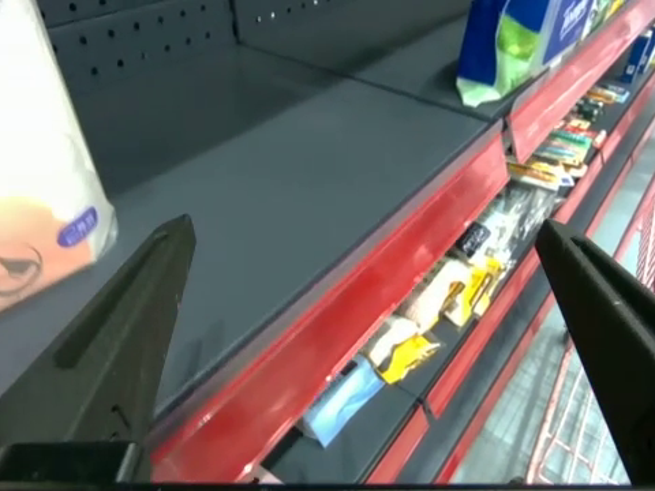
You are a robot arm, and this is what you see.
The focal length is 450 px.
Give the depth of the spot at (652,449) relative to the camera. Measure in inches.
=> 3.2 inches
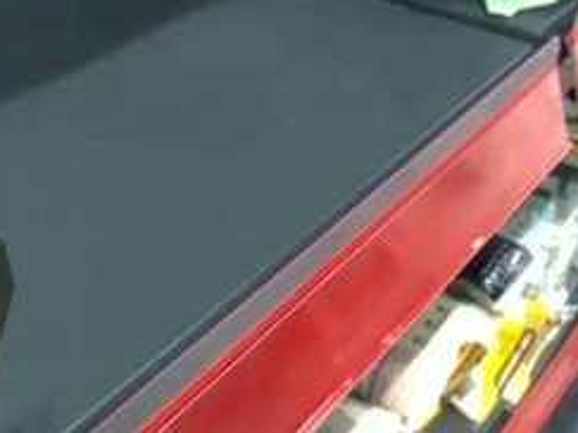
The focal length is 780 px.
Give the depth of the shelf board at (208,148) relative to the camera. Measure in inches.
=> 11.0 inches
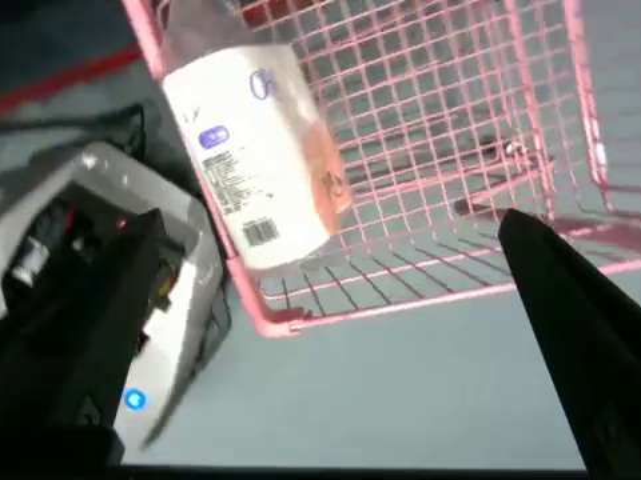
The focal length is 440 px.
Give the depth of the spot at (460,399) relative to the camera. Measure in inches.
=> 45.5 inches
